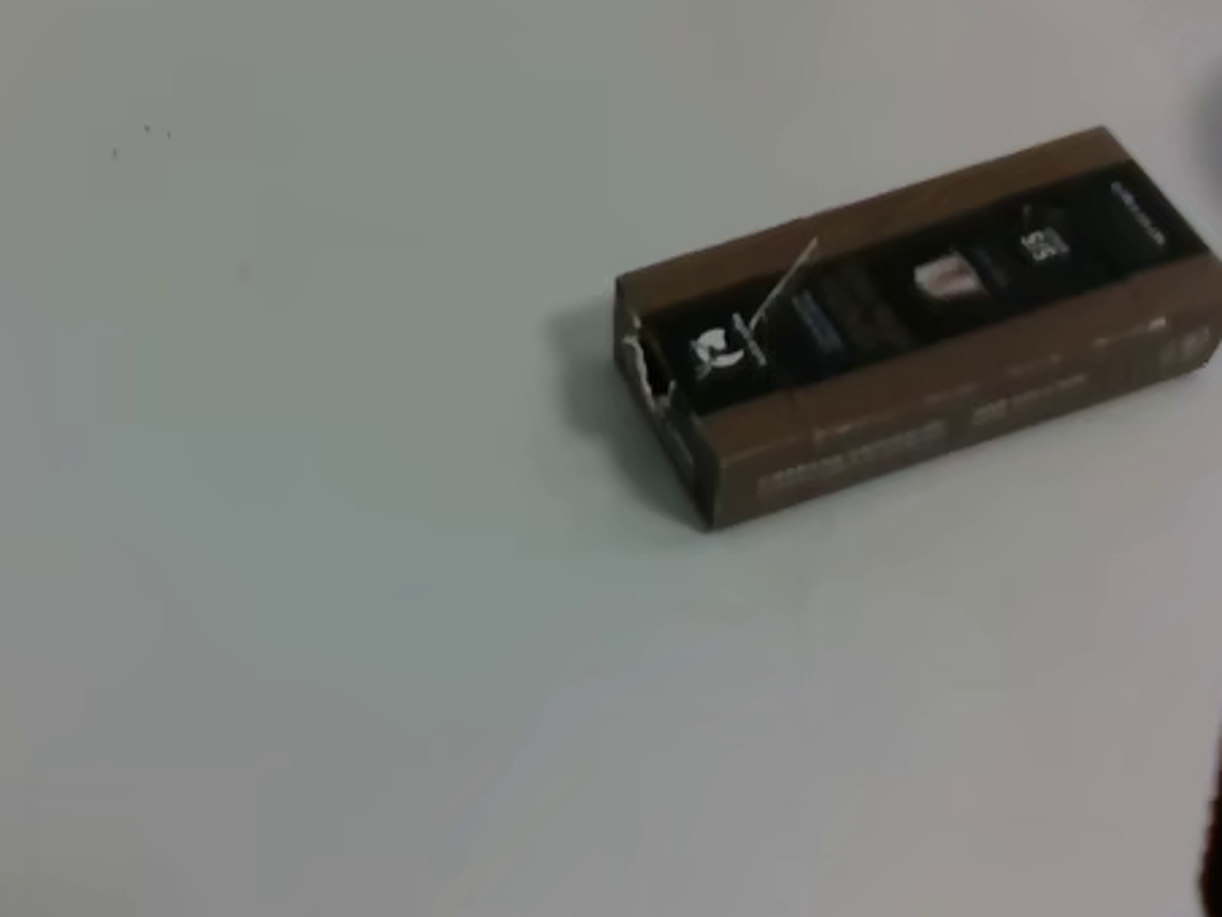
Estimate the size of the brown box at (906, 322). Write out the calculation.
Physical span ≈ 15.3 cm
Opposite edges: (645, 410), (1191, 228)
Span in pixels = √((1191 - 645)² + (410 - 228)²) = 576 px
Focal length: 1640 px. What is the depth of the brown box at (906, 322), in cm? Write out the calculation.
Distance = focal length · physical span / span in pixels = 1640 · 15.3 / 576 = 43.6 cm
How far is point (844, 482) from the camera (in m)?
0.42
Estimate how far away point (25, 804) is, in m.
0.38
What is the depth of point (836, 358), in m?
0.41
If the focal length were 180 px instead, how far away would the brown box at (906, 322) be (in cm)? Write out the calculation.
Distance = focal length · physical span / span in pixels = 180 · 15.3 / 576 = 4.8 cm
